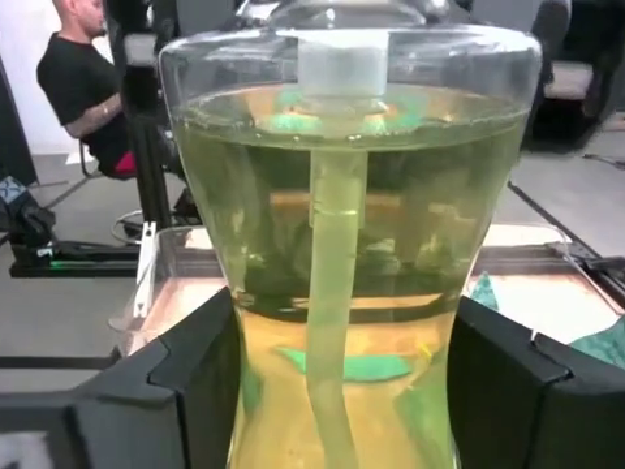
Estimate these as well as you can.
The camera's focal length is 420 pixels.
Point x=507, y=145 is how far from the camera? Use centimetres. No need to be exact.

7 centimetres.

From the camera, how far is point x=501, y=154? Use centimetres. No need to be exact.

7 centimetres.

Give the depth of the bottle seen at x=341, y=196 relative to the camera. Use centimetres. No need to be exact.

6 centimetres.

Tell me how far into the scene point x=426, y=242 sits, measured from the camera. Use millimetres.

68 millimetres.

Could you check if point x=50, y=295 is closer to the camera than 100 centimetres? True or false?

False.

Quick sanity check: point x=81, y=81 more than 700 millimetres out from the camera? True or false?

True.

